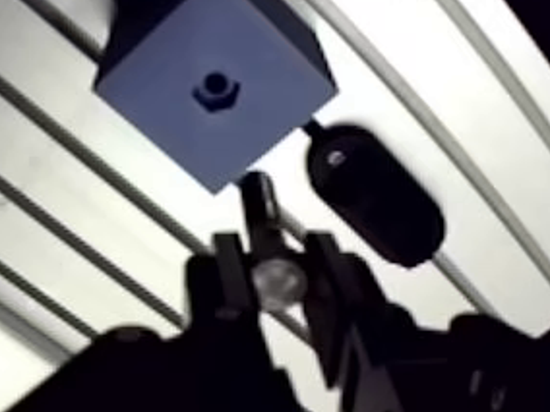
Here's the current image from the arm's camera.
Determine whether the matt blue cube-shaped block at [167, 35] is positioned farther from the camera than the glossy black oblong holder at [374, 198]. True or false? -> false
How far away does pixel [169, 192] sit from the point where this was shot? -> 41.5 cm
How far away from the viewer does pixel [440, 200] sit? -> 43.2 cm
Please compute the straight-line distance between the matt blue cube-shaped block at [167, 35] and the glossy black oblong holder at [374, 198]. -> 16.3 cm
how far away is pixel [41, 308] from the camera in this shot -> 45.7 cm
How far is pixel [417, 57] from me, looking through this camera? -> 38.0 cm
